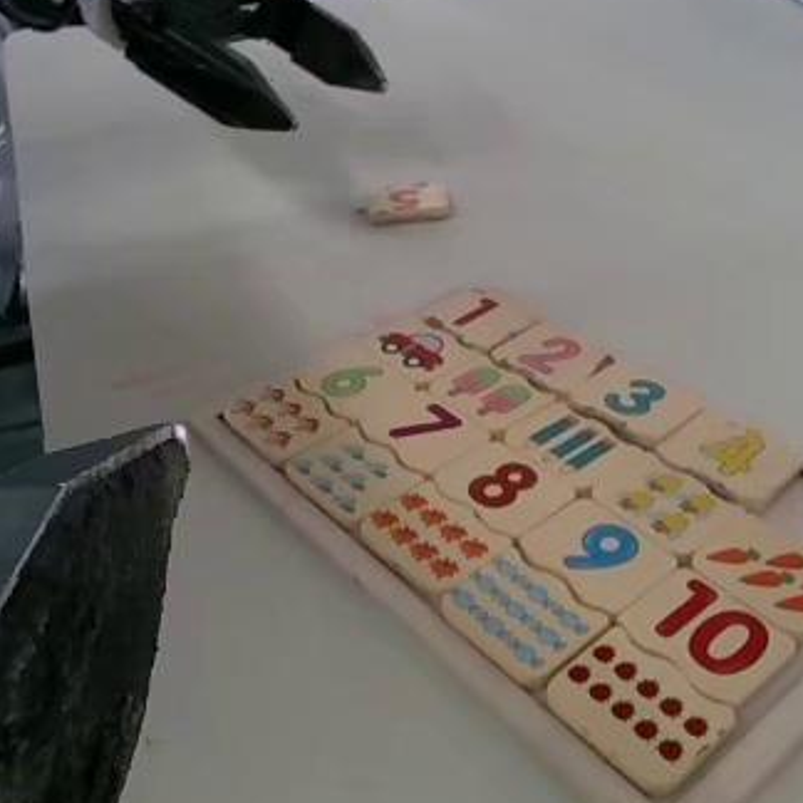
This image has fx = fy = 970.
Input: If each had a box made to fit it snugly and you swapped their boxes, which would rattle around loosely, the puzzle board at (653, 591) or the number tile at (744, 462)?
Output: the number tile
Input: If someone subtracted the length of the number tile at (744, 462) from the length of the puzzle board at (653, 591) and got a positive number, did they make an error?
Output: no
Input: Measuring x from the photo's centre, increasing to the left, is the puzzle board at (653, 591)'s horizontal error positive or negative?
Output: negative
